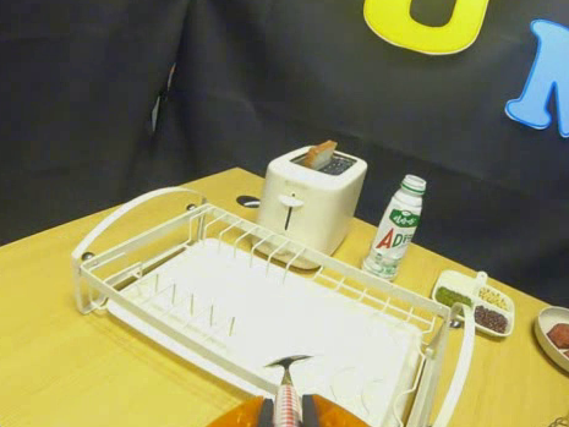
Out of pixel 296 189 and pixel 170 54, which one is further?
pixel 170 54

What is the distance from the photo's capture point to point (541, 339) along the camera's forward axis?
0.538 meters

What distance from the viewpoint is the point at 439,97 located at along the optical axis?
841 mm

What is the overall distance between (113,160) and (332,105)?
58.6 centimetres

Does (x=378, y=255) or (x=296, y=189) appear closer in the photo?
(x=296, y=189)

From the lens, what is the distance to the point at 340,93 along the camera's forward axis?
0.922m

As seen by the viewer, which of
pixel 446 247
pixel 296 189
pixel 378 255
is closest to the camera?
pixel 296 189

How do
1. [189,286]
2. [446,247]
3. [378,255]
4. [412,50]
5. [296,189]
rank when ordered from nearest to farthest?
[189,286], [296,189], [378,255], [412,50], [446,247]

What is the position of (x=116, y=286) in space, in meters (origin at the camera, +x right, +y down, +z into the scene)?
(-0.214, 0.103, 0.471)

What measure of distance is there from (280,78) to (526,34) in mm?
622

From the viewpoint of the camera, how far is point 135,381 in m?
0.346

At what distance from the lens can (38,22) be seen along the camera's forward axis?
2.111 feet

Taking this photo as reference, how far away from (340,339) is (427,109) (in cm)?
65.8

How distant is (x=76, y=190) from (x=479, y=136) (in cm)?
98.6

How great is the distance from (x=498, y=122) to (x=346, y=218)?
47.6 centimetres

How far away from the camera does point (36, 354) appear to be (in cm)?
33.8

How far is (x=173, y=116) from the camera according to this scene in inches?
43.30

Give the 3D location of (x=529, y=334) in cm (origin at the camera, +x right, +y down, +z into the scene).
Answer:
(43.2, 23.7, 58.1)

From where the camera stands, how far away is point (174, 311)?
0.453 m

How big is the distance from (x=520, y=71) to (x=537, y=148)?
0.209m

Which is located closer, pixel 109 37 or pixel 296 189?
pixel 296 189

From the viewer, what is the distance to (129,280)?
0.487 m

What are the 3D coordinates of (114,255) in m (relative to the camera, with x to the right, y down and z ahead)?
(-0.191, 0.051, 0.420)
